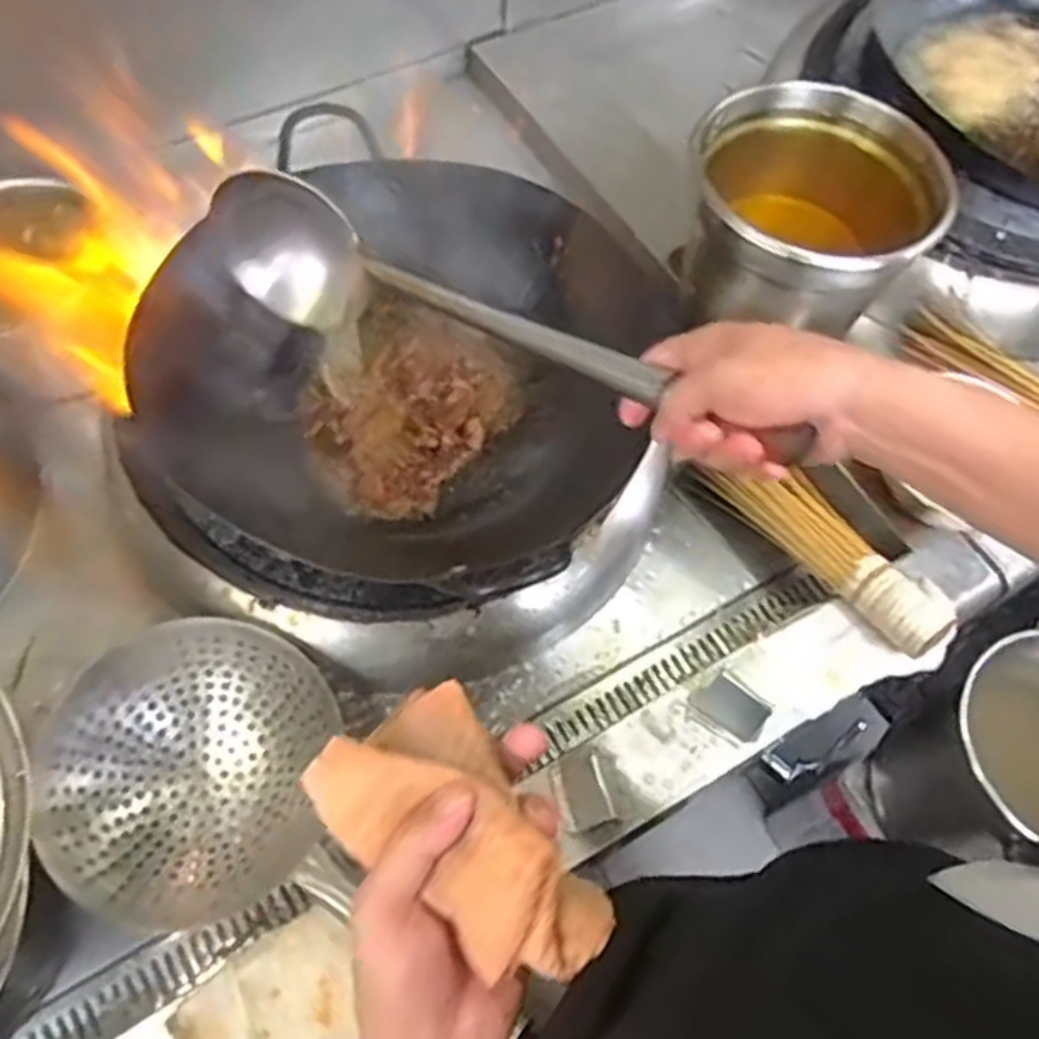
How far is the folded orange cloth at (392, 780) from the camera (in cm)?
38.4
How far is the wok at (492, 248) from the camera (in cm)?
78.0
